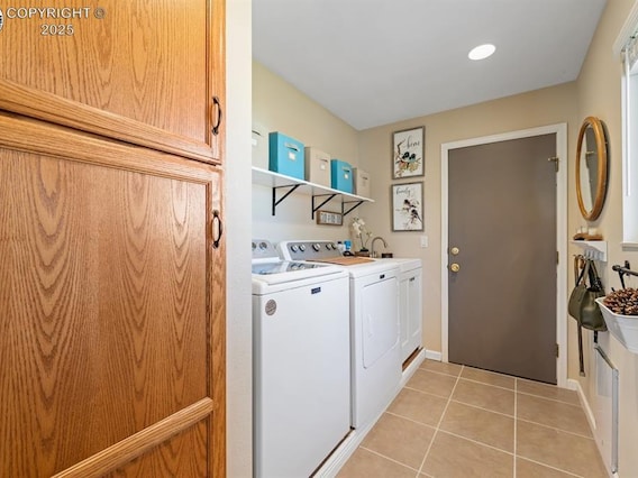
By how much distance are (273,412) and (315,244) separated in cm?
139

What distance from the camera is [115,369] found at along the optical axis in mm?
670

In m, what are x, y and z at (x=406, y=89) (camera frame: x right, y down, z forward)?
(0.71, -1.23, 2.36)

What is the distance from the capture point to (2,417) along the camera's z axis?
0.53m

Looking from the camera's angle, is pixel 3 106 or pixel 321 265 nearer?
pixel 3 106

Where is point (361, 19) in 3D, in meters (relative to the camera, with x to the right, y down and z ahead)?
(0.24, -1.23, 1.62)

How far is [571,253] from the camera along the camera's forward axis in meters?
2.19

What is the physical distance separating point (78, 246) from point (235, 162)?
52 centimetres

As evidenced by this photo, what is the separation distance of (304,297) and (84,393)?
2.77ft

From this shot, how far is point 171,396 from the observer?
77cm

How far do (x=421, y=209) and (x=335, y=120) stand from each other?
123 centimetres

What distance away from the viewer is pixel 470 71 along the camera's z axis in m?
2.10

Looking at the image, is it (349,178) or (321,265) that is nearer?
(321,265)

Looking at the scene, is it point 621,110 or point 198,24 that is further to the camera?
point 621,110

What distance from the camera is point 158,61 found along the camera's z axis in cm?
73

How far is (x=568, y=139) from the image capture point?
7.31 ft

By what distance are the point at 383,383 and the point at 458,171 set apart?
196cm

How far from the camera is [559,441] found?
1689 millimetres

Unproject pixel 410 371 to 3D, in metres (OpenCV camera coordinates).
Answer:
(0.79, 1.15, 2.50)

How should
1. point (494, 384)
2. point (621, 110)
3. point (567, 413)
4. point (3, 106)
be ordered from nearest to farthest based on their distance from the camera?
1. point (3, 106)
2. point (621, 110)
3. point (567, 413)
4. point (494, 384)

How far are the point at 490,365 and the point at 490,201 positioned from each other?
1.45m

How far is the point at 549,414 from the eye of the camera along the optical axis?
194 cm

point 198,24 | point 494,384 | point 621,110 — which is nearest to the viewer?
point 198,24
